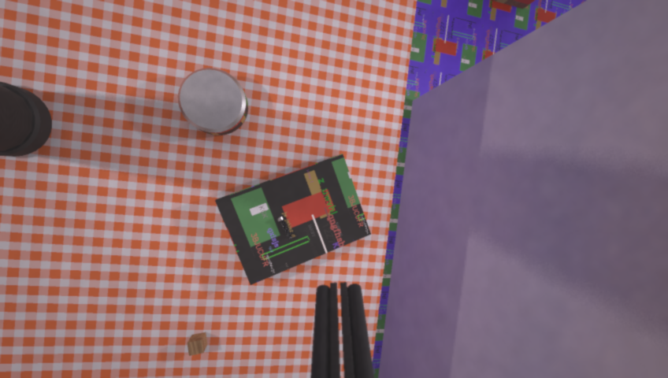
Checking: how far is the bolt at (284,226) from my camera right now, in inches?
14.5 in
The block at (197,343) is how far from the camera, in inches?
14.7 in
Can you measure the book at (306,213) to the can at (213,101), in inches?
7.7 in
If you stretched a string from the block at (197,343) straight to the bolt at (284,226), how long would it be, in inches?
8.3 in
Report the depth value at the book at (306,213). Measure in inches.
15.0 in
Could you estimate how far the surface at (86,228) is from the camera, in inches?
14.1 in
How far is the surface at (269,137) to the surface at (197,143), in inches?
4.0 in
